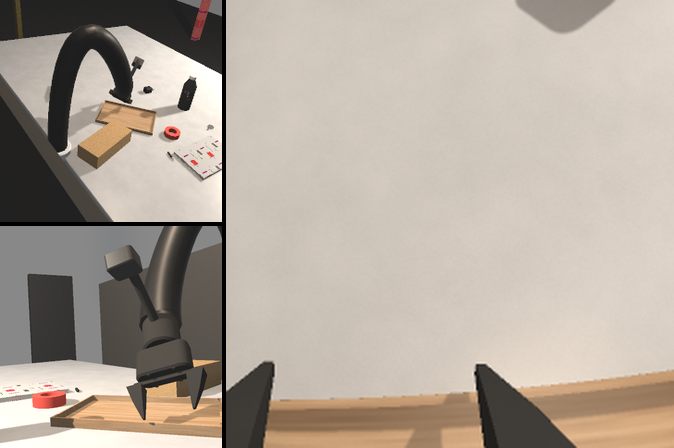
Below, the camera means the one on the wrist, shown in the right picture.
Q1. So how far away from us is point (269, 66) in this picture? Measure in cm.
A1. It's roughly 23.9 cm from the lens.

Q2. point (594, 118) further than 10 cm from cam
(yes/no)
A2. yes

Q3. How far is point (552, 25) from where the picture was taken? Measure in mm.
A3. Roughly 224 mm from the viewpoint.

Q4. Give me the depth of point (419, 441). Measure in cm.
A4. 18.7 cm from the camera.

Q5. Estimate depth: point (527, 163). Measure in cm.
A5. About 21.0 cm.

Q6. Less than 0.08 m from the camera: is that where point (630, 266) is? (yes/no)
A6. no

